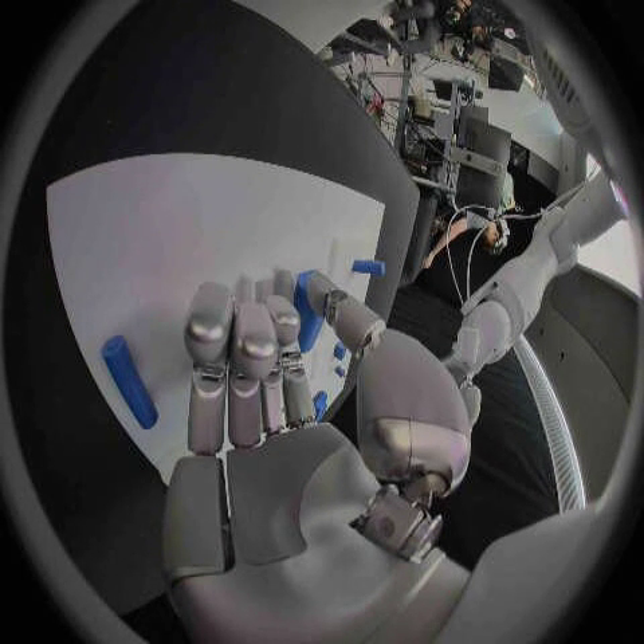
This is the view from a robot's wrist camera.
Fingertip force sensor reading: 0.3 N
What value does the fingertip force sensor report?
The fingertip force sensor reports 0.3 N.
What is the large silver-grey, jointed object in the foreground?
It is a robotic hand with several fingers and a thumb.
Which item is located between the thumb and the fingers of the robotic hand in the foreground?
A blue object is located between the thumb and the fingers of the robotic hand.
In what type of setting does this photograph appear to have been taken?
A robotics laboratory or workshop
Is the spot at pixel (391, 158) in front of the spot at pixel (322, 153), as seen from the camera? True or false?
False
